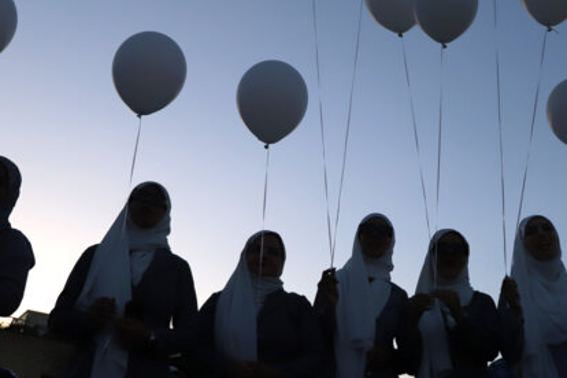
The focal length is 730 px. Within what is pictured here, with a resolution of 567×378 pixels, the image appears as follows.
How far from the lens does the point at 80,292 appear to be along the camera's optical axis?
374 centimetres

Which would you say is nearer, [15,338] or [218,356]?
[218,356]

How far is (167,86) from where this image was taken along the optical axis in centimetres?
495

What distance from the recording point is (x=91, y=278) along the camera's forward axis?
3667 mm

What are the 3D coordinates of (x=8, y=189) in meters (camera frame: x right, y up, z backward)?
(-1.35, 0.00, -3.67)

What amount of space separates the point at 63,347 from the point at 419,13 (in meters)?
25.1

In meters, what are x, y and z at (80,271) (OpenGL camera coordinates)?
(-1.03, -0.42, -3.79)

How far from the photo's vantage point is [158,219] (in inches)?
156

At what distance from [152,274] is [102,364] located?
1.74ft

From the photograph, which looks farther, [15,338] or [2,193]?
[15,338]

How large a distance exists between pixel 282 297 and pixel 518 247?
4.50 ft

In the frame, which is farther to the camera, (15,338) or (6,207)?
(15,338)

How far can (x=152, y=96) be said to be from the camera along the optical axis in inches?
194

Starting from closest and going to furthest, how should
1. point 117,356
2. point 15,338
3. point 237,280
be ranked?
point 117,356, point 237,280, point 15,338

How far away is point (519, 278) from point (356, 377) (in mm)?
1082

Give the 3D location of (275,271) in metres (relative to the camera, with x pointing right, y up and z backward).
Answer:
(-0.04, -0.46, -4.11)

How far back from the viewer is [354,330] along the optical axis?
3783 mm

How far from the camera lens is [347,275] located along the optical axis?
161 inches

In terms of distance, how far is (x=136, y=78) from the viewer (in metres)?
4.87

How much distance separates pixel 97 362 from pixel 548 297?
2.33 metres

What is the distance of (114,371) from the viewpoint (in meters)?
3.40

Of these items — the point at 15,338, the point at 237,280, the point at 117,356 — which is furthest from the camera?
the point at 15,338

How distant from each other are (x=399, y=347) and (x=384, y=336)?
0.10 metres
